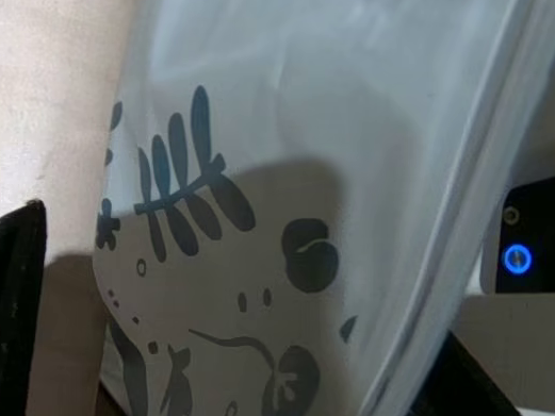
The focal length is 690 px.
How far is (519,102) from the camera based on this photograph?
0.074 metres

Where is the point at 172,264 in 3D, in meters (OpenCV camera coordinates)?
(-0.020, 0.010, 0.126)

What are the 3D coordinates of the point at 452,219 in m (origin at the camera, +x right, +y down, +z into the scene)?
(0.017, 0.001, 0.075)

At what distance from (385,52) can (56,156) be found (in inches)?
7.12

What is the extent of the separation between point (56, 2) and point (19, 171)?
64mm

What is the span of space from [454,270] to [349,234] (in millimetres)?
12

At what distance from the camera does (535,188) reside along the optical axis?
42.6cm

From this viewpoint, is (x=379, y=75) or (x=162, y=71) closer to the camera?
(x=379, y=75)

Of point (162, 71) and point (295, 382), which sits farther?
point (162, 71)

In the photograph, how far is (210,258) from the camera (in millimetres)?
111

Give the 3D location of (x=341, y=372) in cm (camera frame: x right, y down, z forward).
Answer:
(0.7, 1.9, 8.1)

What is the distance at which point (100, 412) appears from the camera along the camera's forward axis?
0.235 metres

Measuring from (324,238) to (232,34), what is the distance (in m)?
0.036

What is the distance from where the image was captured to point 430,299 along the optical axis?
7.6cm

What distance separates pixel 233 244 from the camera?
0.338 feet

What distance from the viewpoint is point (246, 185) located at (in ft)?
0.326

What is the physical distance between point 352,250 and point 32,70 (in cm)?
19.1

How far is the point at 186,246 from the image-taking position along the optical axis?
11.8 centimetres

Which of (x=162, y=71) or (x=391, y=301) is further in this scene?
(x=162, y=71)

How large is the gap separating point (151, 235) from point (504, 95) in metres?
0.078

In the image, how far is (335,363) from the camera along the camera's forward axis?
8.2cm
